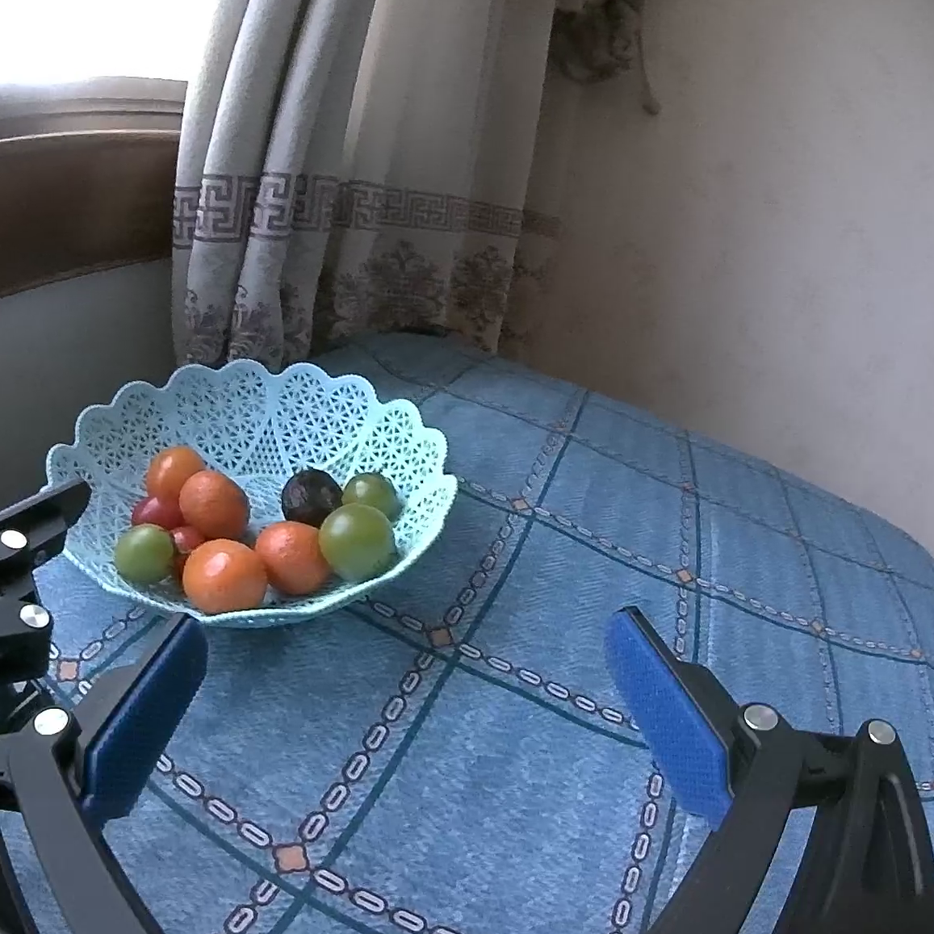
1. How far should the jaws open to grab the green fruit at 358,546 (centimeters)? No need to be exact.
3 centimeters
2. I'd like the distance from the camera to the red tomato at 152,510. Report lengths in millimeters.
235 millimeters
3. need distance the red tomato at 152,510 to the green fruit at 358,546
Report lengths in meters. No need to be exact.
0.11 meters
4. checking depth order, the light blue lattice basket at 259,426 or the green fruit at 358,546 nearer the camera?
the green fruit
